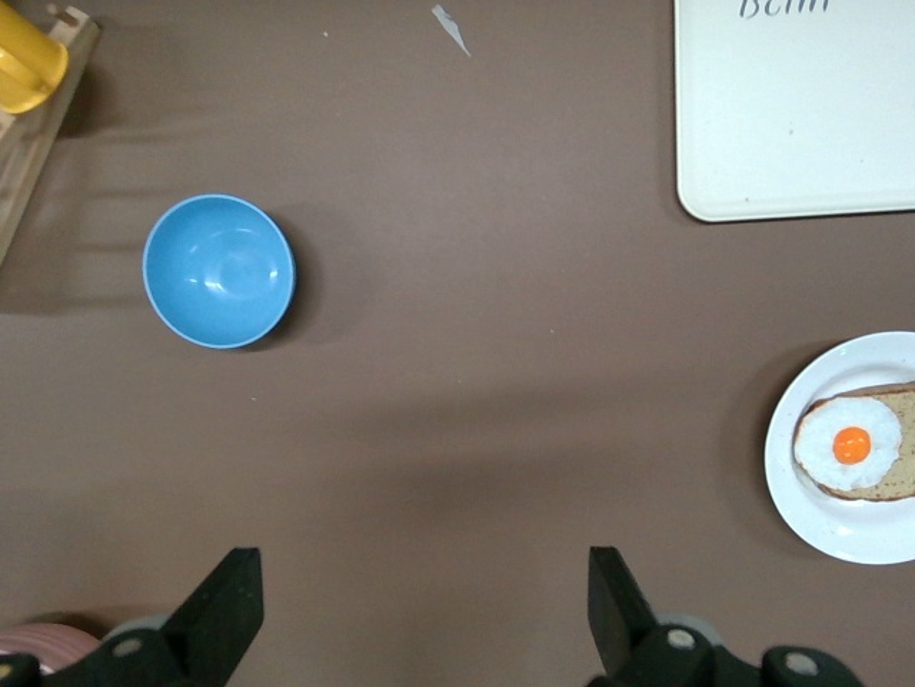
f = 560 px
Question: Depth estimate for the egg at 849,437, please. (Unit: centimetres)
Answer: 52 centimetres

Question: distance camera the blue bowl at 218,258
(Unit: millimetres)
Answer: 523 millimetres

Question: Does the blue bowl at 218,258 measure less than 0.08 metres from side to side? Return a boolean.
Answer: false

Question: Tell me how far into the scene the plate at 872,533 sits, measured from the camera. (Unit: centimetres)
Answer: 53 centimetres

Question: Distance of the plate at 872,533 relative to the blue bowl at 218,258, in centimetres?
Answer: 68 centimetres

